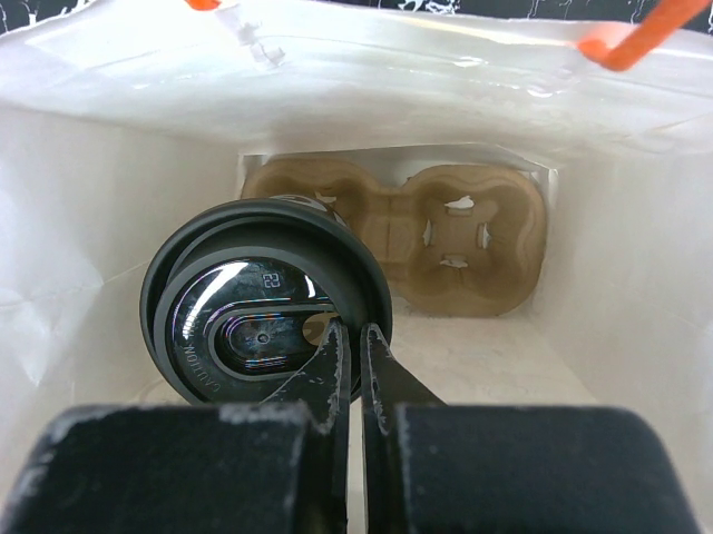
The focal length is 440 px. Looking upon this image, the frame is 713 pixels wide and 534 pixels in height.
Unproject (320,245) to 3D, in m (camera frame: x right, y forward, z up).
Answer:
(-0.013, 0.142, 0.009)

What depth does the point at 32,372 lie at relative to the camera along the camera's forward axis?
14.5 cm

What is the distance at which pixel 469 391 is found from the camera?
233 millimetres

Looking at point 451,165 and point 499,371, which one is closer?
point 499,371

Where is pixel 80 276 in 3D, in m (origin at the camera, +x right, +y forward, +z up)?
(-0.104, 0.161, -0.002)

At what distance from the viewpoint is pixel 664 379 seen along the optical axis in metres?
0.161

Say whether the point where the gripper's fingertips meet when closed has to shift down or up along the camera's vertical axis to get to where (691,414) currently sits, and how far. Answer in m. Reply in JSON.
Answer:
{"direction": "down", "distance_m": 0.029}

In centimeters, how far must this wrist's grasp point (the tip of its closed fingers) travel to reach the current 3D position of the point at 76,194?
11.1

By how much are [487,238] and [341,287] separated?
0.236 meters

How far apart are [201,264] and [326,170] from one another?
0.189m

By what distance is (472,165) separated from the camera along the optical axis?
306mm

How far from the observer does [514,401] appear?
219 millimetres

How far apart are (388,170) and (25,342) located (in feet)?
0.839

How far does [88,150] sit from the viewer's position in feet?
0.510

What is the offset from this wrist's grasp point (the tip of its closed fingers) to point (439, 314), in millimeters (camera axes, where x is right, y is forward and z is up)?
(60, 175, -12)

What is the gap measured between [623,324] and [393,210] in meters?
0.174

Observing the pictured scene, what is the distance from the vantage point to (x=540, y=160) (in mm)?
283

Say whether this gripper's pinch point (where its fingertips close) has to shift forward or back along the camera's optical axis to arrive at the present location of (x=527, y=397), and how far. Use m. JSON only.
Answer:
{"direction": "forward", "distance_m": 0.071}

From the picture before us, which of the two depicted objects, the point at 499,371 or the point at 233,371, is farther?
the point at 499,371

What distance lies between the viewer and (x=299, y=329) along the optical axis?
144 mm

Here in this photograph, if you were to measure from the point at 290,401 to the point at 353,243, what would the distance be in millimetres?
73

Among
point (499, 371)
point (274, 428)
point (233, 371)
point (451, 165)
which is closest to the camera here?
point (274, 428)

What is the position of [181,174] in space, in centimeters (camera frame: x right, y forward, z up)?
(-9.3, 22.3, 5.0)

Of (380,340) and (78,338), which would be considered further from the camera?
(78,338)

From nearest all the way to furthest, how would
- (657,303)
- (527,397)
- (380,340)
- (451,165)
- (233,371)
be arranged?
(380,340), (233,371), (657,303), (527,397), (451,165)

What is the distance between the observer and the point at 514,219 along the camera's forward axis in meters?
0.320

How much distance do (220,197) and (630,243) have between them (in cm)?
22.5
